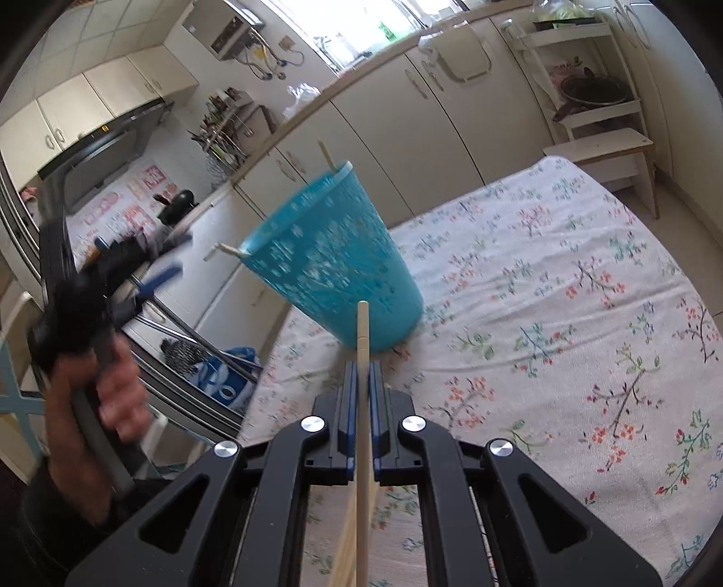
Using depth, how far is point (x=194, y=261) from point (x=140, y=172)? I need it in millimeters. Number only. 1066
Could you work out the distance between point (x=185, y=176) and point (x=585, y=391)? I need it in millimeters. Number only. 2311
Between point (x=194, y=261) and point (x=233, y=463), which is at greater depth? point (x=194, y=261)
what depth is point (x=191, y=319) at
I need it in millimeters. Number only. 1058
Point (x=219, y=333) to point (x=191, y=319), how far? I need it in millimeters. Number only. 152
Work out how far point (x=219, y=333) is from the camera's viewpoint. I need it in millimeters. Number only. 1147
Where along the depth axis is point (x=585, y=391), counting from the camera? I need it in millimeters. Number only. 130
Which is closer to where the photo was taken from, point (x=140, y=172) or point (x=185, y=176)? point (x=140, y=172)
